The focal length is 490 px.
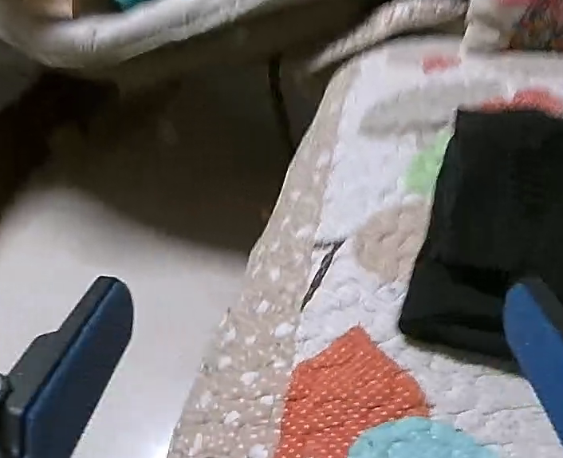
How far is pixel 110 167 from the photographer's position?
3.676 ft

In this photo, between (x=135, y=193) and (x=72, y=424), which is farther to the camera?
(x=135, y=193)

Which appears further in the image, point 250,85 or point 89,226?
point 250,85

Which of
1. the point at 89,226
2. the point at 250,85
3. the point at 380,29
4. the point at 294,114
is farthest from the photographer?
the point at 250,85

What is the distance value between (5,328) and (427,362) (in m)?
0.810

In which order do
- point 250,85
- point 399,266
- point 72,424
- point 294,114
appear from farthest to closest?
point 250,85
point 294,114
point 399,266
point 72,424

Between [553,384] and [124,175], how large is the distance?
3.592 ft

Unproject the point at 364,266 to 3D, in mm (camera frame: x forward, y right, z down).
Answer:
(339, 57, 27)

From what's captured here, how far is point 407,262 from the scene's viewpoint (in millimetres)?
329

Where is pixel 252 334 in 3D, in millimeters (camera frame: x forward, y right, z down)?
(346, -21, 76)

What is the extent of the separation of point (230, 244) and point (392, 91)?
0.483m

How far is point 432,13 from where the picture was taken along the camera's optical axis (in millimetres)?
553

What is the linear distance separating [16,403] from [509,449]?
24.1 centimetres

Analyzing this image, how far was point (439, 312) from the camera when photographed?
0.267 metres

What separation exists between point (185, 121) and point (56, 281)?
0.546 metres

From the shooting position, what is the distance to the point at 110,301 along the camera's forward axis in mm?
106

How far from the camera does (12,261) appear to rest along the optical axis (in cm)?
93.3

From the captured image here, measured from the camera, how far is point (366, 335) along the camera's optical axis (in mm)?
299

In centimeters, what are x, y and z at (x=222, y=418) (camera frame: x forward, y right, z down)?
(30.2, -3.9, 12.4)

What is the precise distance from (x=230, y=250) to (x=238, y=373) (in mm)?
553

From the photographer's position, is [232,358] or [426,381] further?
[232,358]

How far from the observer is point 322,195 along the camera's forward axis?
16.32 inches

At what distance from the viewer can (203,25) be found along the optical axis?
58.1 cm
